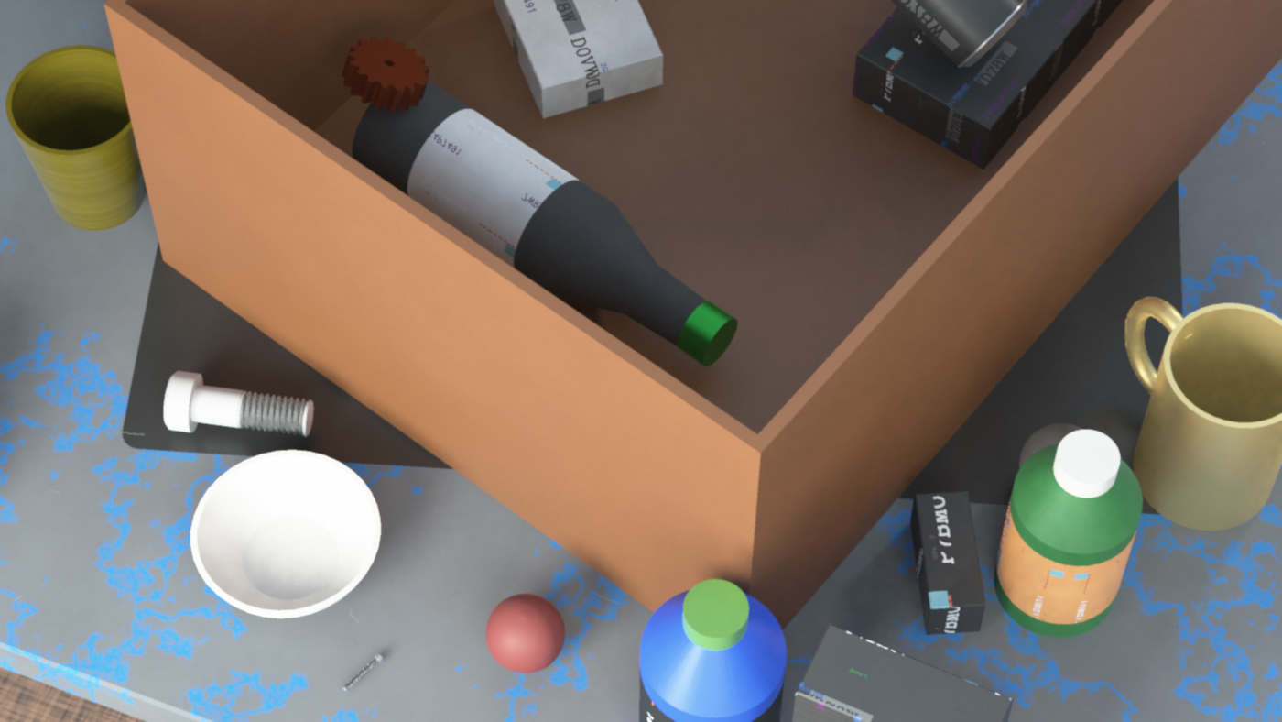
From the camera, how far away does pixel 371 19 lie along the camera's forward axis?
1644 mm

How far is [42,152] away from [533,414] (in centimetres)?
31.9

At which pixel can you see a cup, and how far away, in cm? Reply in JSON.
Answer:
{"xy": [78, 118], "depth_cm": 162.7}

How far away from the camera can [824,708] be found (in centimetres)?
130.1

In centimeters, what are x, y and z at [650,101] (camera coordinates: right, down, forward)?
(0.5, -14.7, 167.5)

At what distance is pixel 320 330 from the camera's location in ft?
5.047

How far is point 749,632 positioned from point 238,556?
0.299m

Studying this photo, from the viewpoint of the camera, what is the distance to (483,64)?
5.537ft

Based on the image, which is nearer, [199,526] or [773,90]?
[199,526]

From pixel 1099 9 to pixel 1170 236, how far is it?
0.471ft

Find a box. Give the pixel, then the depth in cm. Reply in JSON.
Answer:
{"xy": [947, 563], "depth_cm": 148.8}

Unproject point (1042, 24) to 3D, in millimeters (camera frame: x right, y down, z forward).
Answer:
(224, -188, 1657)

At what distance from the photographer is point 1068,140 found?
56.12 inches

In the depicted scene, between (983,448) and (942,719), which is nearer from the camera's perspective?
(942,719)

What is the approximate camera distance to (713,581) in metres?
1.355

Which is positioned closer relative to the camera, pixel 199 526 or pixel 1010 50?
pixel 199 526

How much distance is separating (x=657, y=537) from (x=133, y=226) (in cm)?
38.1

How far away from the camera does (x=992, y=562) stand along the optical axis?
1522mm

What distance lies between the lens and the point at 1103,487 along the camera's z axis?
1408mm
